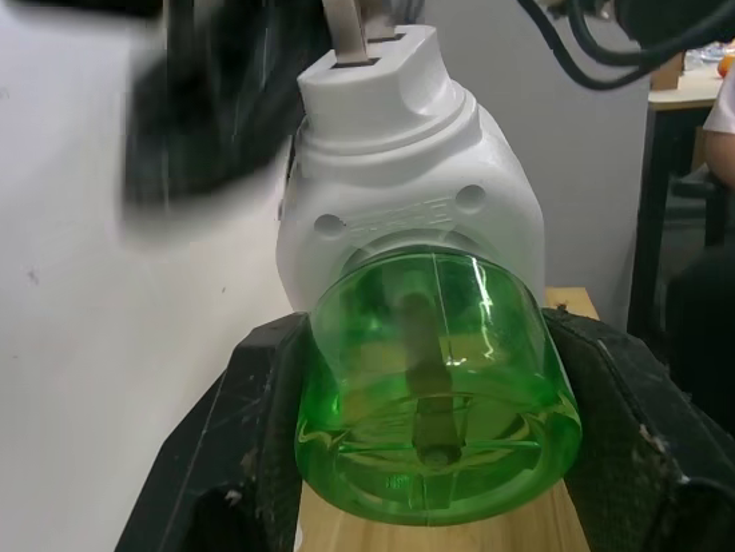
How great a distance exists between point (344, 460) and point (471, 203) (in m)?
0.046

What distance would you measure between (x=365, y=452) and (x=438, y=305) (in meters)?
0.024

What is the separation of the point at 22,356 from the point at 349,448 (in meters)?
0.200

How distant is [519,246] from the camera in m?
0.092

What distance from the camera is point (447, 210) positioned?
8.8 centimetres

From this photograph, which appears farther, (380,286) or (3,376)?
(3,376)

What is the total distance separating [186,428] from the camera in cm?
6.6

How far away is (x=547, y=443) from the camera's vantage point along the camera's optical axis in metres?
0.074

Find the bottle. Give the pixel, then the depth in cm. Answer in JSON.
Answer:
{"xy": [436, 392], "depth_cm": 7.2}

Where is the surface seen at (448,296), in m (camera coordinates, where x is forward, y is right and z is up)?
(0.081, 0.012, -0.003)

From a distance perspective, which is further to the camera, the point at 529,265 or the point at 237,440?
the point at 529,265

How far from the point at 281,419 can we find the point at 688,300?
0.977m

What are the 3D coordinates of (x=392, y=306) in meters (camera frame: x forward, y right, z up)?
(0.081, 0.004, -0.005)

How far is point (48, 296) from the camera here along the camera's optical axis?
0.234m

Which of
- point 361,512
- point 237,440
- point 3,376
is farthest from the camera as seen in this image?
point 3,376

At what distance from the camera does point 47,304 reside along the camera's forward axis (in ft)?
0.764

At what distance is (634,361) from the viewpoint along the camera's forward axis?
0.229 feet

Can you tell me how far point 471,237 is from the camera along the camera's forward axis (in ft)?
0.293
